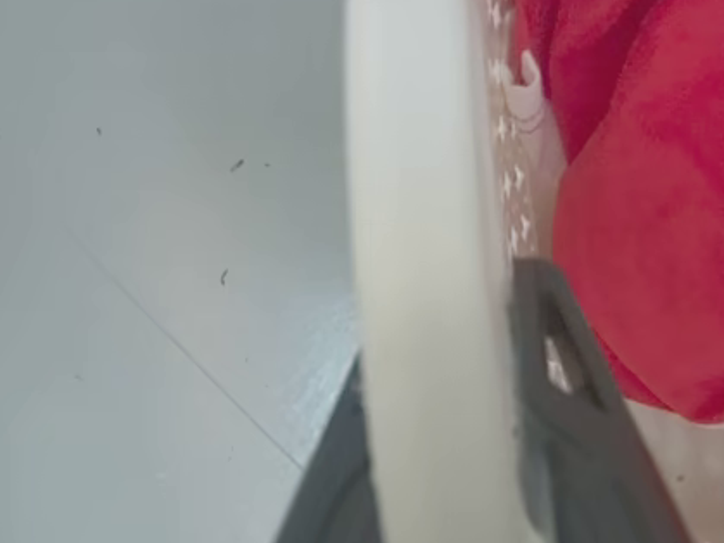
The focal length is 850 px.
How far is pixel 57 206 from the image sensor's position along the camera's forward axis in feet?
0.79

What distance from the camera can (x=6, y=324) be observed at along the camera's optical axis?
0.819ft

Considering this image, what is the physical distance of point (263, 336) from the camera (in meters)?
0.24

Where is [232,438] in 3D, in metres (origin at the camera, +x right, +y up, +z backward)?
(-0.035, -0.045, -0.250)

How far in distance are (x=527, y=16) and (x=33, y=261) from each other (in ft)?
0.49

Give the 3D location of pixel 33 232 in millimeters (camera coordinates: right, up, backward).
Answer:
(-87, 11, -243)

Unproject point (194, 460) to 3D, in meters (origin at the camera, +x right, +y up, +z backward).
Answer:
(-0.045, -0.051, -0.253)

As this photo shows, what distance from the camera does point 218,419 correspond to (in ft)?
0.82

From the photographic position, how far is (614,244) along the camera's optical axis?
192 millimetres

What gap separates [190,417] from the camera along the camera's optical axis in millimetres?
250

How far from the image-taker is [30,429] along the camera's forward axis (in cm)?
25.6

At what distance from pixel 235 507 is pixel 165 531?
0.070 ft

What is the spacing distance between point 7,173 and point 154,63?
0.05 meters

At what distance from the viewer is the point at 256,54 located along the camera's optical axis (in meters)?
0.22

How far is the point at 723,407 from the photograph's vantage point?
19.6cm

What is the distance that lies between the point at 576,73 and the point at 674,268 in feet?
0.17
